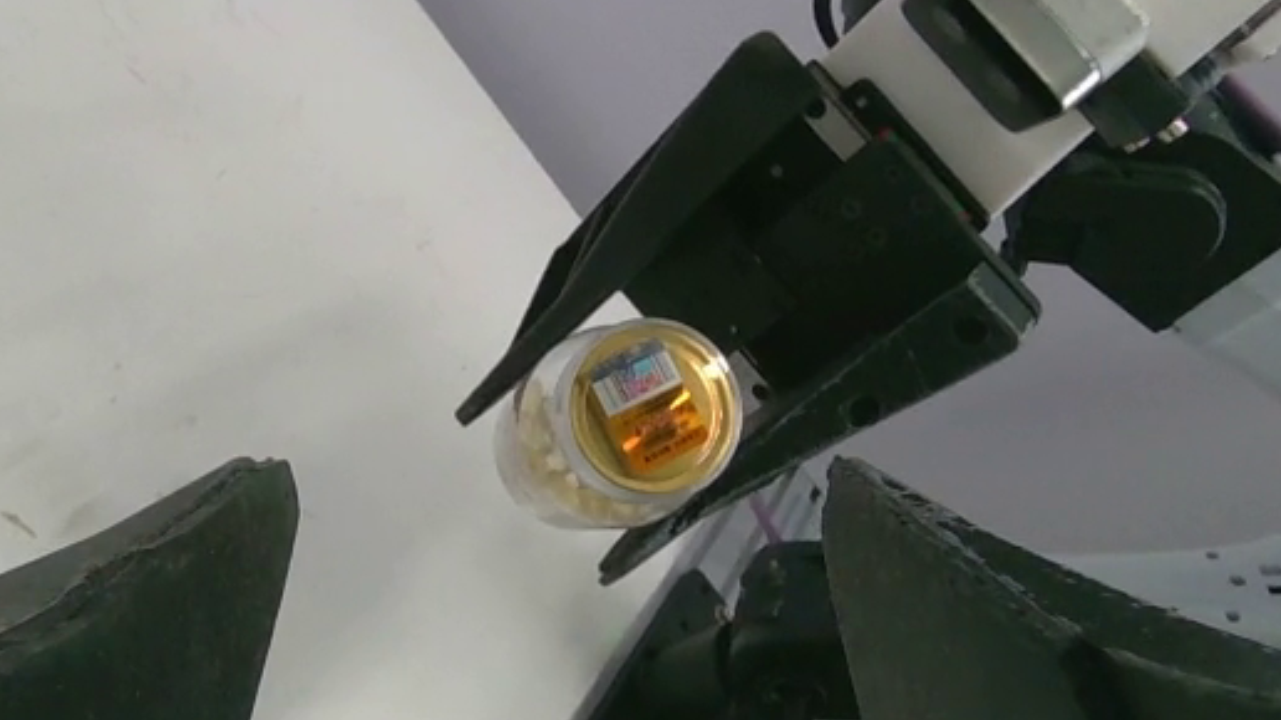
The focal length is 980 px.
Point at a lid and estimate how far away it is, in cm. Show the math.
Position in the image: (654, 405)
Opposite edges: (569, 407), (741, 407)
Apparent span = 741 - 569 = 172 px
Actual span ≈ 3.8 cm
Distance from the camera = focal length * actual span / apparent span = 980 * 3.8 / 172 = 21.7 cm
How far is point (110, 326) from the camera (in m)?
0.438
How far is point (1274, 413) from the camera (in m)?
0.639
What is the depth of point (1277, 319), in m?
0.305
